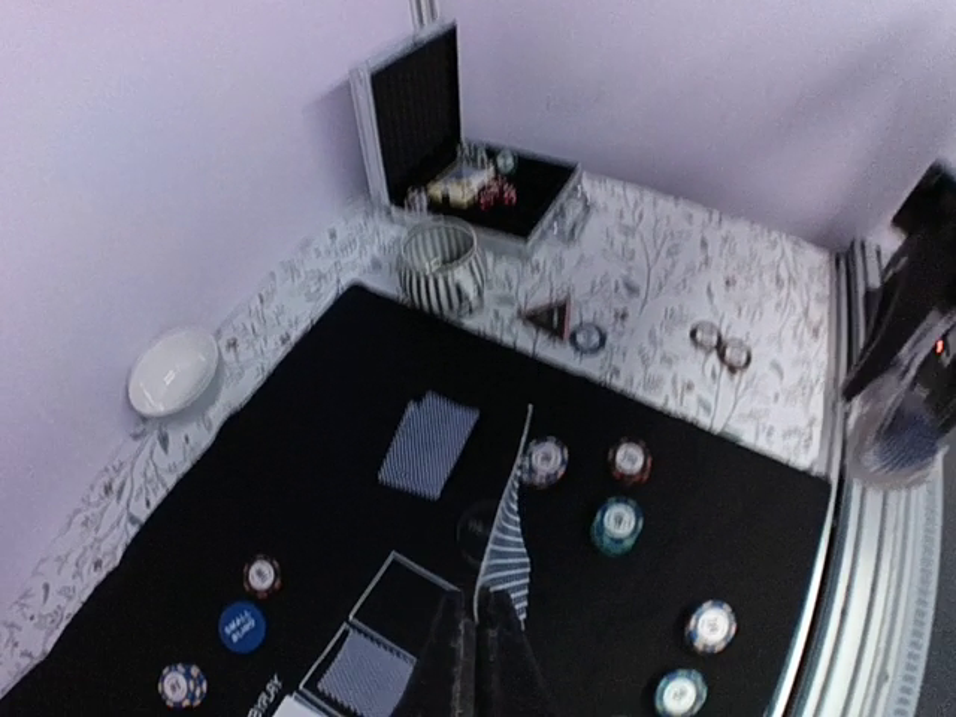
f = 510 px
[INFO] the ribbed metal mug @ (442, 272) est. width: 9.4 cm
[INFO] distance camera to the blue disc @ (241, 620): 37.9 cm
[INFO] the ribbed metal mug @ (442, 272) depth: 52.3 cm
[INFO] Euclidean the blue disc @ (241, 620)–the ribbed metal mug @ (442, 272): 39.4 cm
